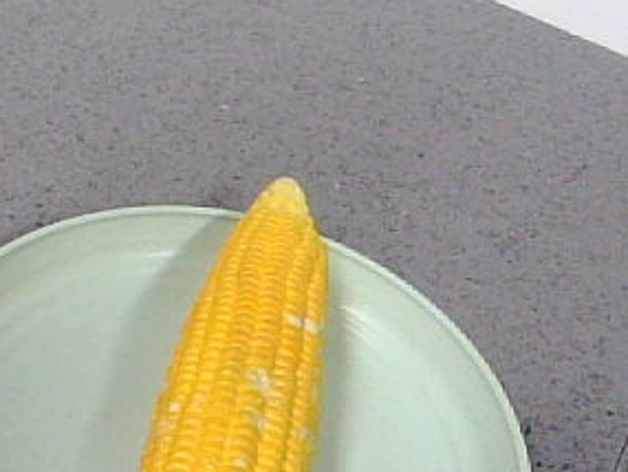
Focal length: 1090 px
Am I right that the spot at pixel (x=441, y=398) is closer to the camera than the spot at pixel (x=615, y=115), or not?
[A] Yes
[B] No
A
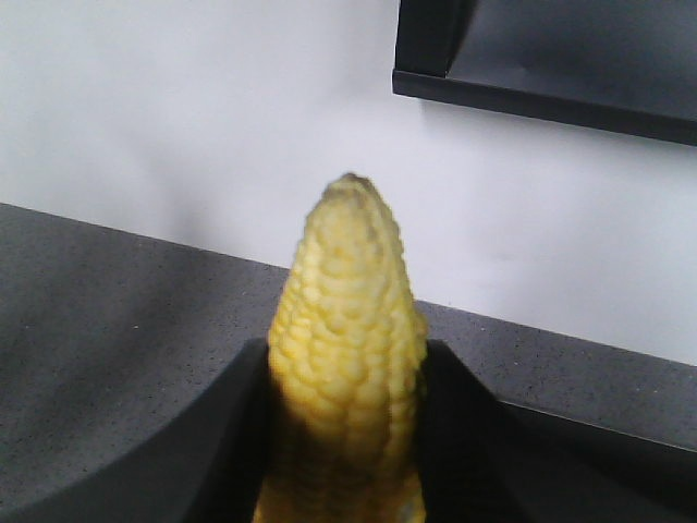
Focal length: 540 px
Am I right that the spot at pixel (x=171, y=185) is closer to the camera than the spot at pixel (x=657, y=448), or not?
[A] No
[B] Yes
A
